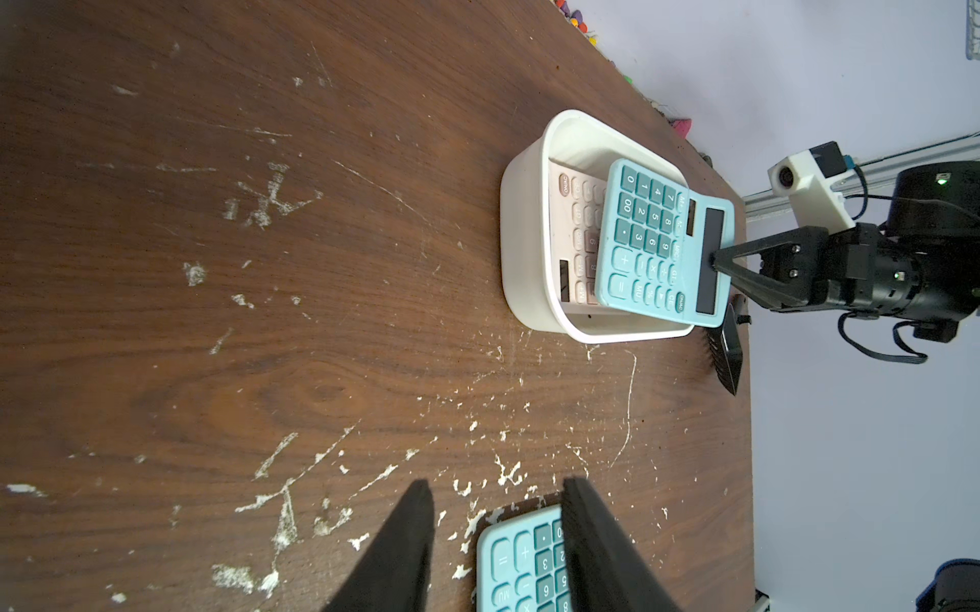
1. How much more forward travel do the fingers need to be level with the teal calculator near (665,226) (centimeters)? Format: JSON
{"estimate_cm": 24.0}
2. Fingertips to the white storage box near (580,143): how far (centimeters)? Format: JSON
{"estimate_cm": 26.8}
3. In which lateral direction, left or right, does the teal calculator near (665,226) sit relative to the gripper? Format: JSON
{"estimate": "right"}
